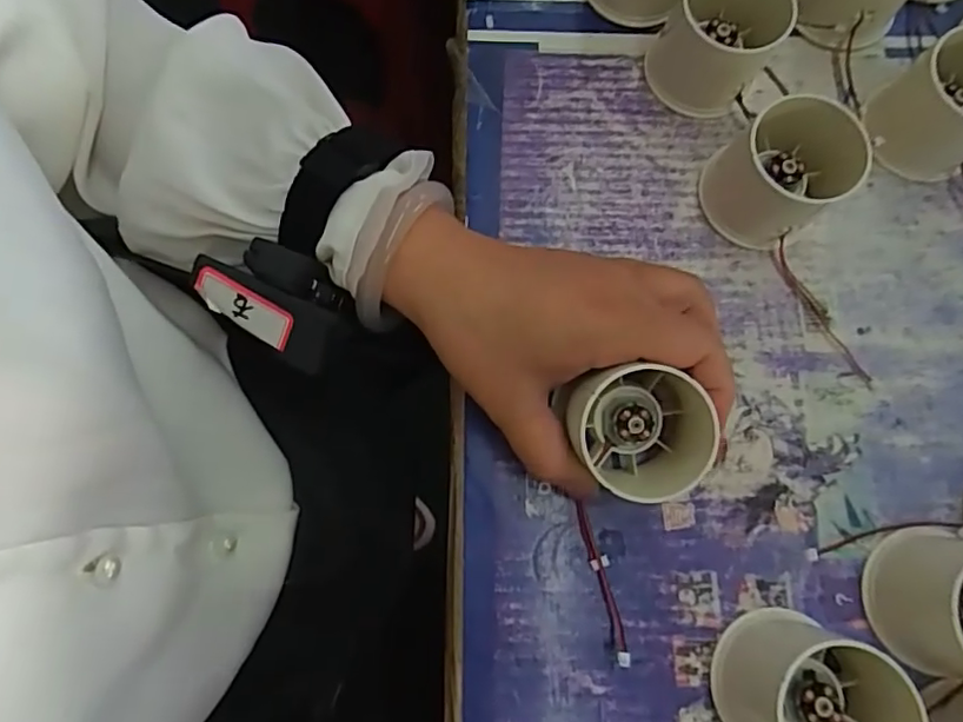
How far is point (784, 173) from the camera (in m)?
0.277
